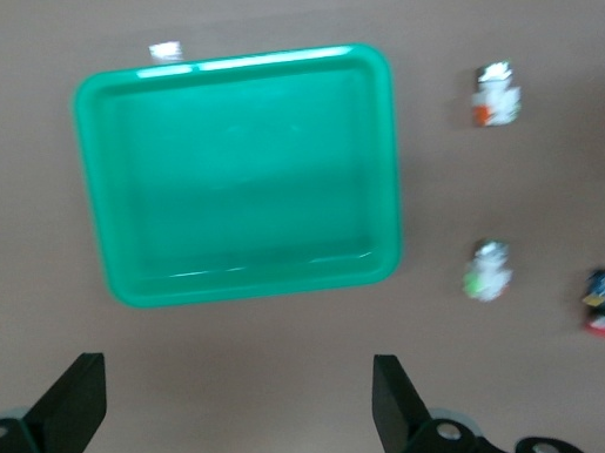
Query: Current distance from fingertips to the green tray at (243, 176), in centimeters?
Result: 37 centimeters.
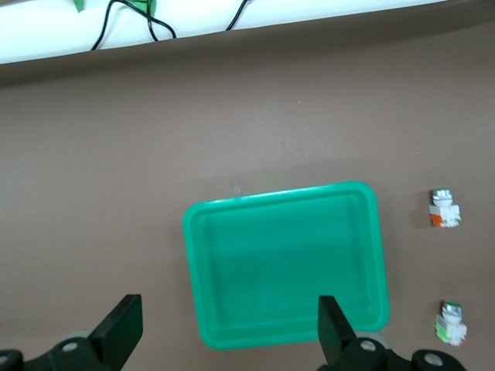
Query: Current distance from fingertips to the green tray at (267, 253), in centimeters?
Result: 38 centimeters.
